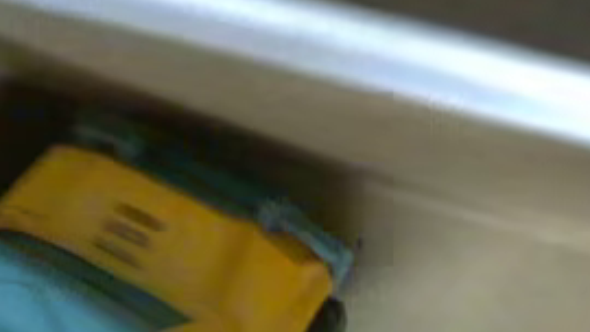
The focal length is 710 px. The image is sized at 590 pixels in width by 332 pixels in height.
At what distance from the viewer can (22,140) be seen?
0.571 ft

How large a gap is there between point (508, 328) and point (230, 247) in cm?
6.4

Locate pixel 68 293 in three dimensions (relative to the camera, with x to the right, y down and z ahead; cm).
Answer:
(-2.7, 1.6, 8.9)

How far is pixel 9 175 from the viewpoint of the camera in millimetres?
174

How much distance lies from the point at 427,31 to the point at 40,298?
0.10m

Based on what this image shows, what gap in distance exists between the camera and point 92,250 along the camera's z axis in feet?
0.34

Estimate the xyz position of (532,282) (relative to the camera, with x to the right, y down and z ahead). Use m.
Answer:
(0.049, 0.024, 0.140)

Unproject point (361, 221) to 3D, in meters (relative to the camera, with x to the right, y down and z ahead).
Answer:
(0.014, 0.012, 0.149)

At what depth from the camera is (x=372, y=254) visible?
0.484ft

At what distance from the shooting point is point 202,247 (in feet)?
0.36

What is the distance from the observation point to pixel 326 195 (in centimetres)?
15.1

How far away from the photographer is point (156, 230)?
10.9cm

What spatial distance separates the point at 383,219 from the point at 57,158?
6.4cm

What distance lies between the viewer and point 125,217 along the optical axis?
0.358 feet

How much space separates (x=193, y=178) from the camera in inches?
4.79
